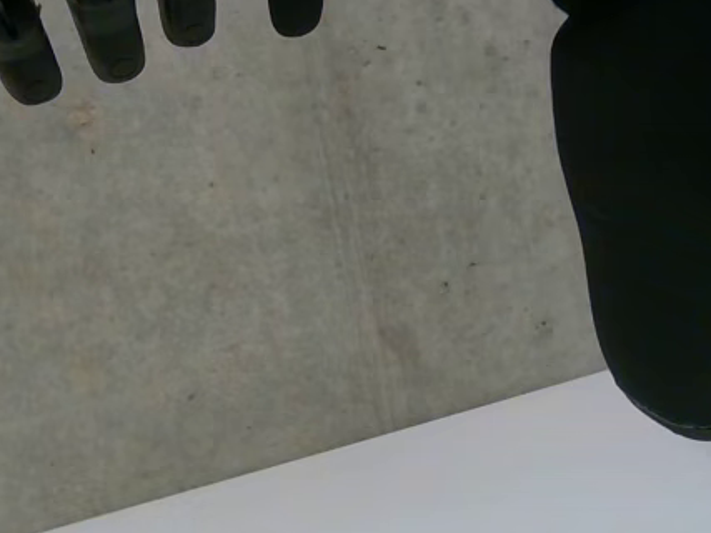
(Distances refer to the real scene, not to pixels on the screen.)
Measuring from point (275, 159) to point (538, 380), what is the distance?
16.07 inches

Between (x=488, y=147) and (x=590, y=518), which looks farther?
(x=488, y=147)

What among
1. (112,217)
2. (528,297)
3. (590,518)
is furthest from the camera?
(528,297)

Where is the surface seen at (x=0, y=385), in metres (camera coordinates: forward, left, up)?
(0.642, 0.361, -0.121)

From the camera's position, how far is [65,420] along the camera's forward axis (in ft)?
2.17

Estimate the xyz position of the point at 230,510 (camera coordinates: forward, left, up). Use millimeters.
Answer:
(630, 123, -240)

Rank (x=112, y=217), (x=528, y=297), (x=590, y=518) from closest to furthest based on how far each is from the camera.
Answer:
(x=590, y=518), (x=112, y=217), (x=528, y=297)

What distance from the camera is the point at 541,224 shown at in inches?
30.83

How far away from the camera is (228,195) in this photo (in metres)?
0.69

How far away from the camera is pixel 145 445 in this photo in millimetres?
682

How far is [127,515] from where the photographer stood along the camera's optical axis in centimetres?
66.0

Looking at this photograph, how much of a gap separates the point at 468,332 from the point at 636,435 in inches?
8.33

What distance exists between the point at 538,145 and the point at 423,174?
0.14m

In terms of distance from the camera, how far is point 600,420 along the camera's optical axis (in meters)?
0.68

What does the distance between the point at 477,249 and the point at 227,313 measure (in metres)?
0.29

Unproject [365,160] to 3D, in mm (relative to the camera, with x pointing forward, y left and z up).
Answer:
(723, -10, 116)

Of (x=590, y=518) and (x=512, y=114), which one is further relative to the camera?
(x=512, y=114)

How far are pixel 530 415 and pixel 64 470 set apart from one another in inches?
19.84

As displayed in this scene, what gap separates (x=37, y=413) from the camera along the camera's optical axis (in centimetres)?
65.2

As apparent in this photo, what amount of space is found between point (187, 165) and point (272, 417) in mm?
287

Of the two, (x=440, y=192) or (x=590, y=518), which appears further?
(x=440, y=192)

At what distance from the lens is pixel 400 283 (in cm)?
74.3

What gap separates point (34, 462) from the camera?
65.4 centimetres
